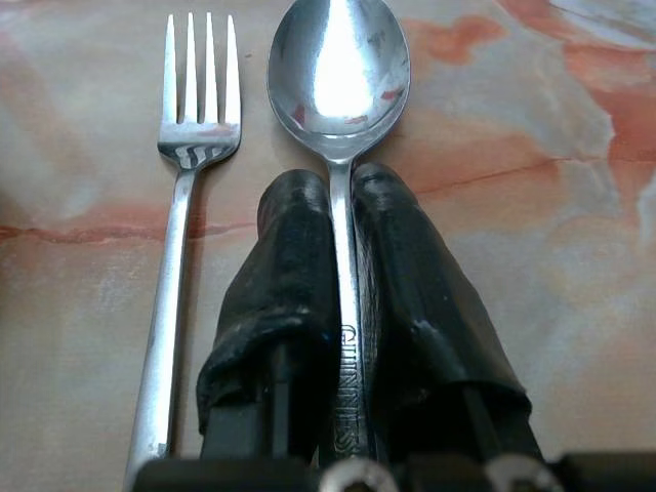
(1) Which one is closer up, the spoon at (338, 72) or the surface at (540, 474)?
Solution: That's the surface at (540, 474).
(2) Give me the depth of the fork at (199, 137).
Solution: It's roughly 11.8cm from the lens.
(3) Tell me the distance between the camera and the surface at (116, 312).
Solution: Estimated at 8.9cm.
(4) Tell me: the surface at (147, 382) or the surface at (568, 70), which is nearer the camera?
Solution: The surface at (147, 382) is the nearer one.
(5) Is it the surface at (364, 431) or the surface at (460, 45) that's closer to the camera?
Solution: The surface at (364, 431).
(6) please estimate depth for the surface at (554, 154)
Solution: Somewhere near 12.4cm.
